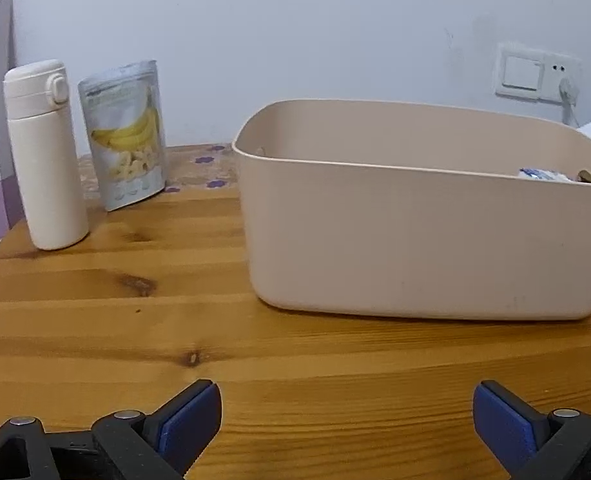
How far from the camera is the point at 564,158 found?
411mm

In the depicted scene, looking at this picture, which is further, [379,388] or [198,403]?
[379,388]

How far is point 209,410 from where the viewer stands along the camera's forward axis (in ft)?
0.425

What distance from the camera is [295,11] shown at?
664 mm

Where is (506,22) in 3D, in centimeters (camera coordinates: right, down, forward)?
(33.6, -36.7, 68.2)

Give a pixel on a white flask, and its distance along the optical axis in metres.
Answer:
(46, 153), 0.400 metres

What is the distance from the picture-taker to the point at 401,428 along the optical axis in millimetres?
247

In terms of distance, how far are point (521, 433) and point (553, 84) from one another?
2.667 feet

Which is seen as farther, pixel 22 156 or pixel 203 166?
pixel 203 166

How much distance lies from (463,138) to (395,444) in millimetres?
320

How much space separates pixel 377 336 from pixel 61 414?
0.705 feet

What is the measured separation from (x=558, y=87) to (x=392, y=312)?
2.145 feet

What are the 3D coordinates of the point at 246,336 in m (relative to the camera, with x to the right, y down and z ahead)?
(-0.034, 0.066, 0.325)

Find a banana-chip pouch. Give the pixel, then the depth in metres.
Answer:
(124, 134), 0.510 metres

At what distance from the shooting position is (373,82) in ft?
2.371

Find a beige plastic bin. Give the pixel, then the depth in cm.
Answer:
(433,231), 28.4 cm

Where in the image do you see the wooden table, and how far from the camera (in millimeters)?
(105, 339), 320 millimeters

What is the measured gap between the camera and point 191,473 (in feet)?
0.733

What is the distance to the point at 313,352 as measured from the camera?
0.308m

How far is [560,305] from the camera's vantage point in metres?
0.306

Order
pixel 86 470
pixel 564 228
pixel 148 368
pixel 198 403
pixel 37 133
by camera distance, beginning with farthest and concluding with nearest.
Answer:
pixel 37 133 > pixel 148 368 > pixel 564 228 > pixel 198 403 > pixel 86 470

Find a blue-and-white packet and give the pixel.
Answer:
(543, 172)
